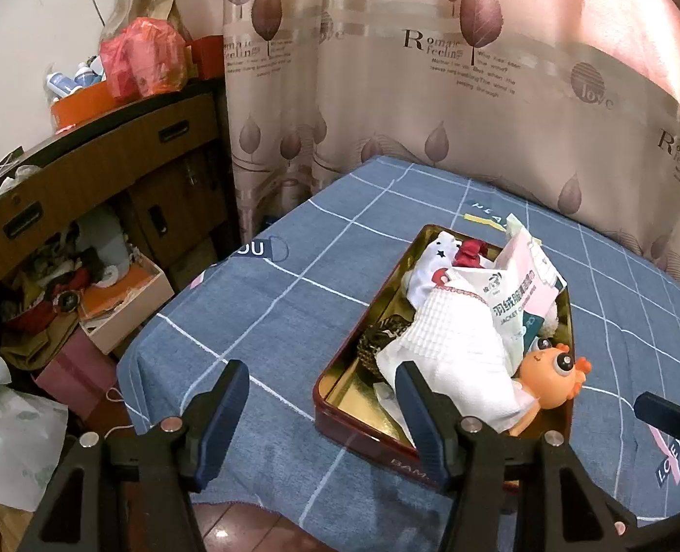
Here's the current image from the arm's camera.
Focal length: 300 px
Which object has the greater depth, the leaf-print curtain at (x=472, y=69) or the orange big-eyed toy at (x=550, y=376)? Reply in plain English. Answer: The leaf-print curtain, it's more distant.
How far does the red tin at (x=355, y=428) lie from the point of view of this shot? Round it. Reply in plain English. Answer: It's roughly 15 cm from the lens.
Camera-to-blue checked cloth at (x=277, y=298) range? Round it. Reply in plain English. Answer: It's about 29 cm away.
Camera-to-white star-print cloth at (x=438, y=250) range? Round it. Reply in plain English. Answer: The white star-print cloth at (x=438, y=250) sits about 25 cm away.
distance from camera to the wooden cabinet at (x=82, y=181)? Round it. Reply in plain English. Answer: 41 cm.
